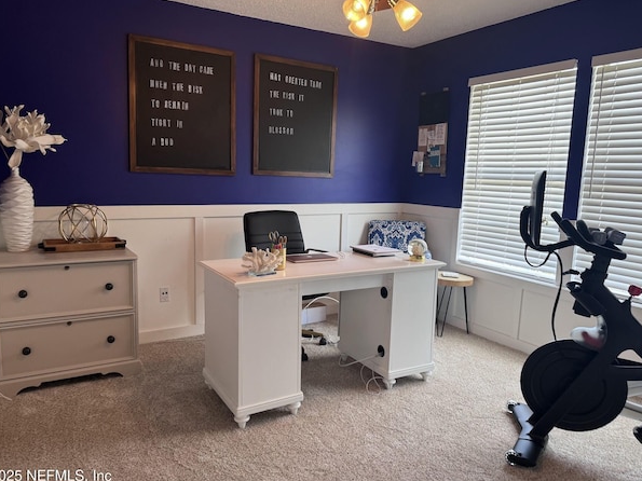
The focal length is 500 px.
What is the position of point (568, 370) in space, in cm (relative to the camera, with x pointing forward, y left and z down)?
(241, -120, 63)

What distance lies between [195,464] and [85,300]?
4.32 ft

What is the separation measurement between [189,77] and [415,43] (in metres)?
2.14

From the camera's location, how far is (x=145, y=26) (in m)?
3.52

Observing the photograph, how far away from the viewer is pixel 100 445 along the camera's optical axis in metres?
2.37

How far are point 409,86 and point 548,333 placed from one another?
2.58 metres

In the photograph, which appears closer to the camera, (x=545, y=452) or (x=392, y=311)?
(x=545, y=452)

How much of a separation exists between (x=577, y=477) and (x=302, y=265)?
1707mm

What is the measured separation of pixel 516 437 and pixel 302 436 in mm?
1108

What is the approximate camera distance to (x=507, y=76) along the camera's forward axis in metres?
3.82

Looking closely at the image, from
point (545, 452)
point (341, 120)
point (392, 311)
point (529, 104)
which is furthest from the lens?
point (341, 120)

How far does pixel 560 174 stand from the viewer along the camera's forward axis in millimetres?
3539

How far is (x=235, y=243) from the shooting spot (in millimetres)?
4057

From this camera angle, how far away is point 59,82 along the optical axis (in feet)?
10.9

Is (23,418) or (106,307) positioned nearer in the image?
(23,418)

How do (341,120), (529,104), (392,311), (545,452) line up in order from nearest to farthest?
(545,452), (392,311), (529,104), (341,120)

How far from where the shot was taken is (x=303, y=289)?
2.73 meters

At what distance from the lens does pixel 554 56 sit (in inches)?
139

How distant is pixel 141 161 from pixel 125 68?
25.5 inches

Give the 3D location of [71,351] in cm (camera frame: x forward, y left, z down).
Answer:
(300, 150, 67)

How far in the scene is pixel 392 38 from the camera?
14.6 feet

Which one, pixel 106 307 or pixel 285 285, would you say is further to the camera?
pixel 106 307

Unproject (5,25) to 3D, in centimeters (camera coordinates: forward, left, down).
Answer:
(313, 198, -135)
